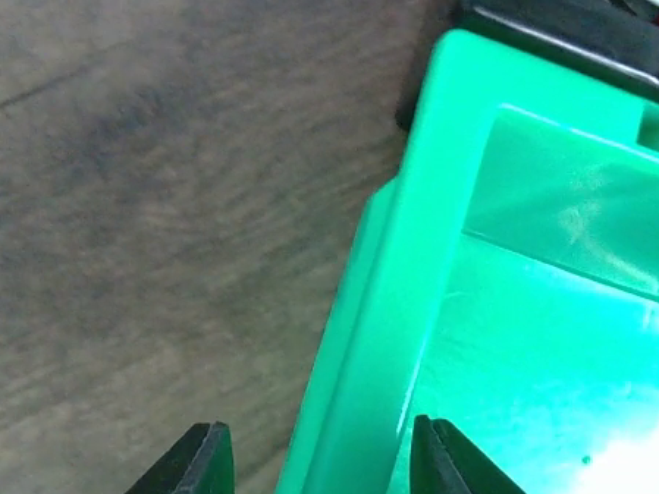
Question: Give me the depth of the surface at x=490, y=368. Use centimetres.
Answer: That's 15.6 centimetres.

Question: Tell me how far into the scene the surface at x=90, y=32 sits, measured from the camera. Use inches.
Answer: Its depth is about 5.9 inches.

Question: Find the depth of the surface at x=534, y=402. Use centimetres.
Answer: Its depth is about 15.7 centimetres.

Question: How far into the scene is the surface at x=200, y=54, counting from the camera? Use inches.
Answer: About 6.1 inches.

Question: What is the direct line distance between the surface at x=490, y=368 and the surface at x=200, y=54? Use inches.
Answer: It's about 4.6 inches.

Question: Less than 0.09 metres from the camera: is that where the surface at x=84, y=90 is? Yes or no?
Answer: No.

